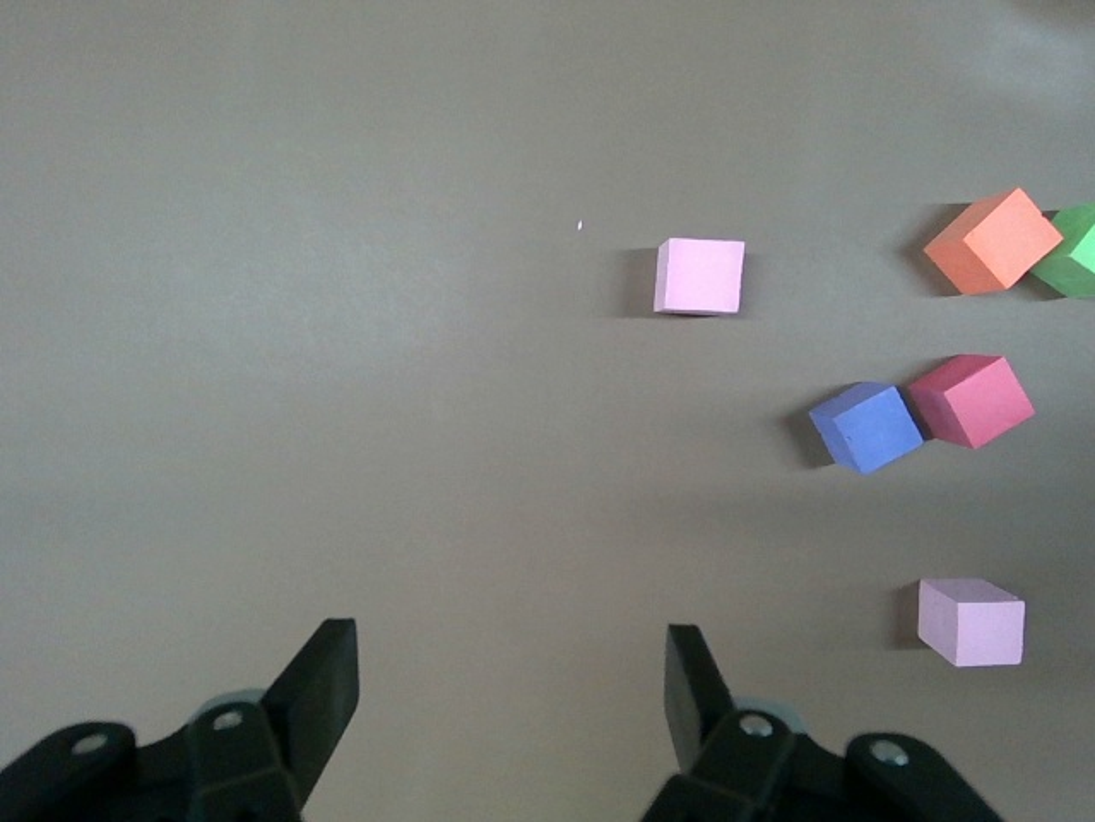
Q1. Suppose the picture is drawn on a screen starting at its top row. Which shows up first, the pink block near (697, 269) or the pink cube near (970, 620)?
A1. The pink block.

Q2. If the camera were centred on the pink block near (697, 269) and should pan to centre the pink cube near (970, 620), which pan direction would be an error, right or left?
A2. Left.

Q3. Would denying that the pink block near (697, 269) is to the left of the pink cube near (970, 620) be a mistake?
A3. Yes.

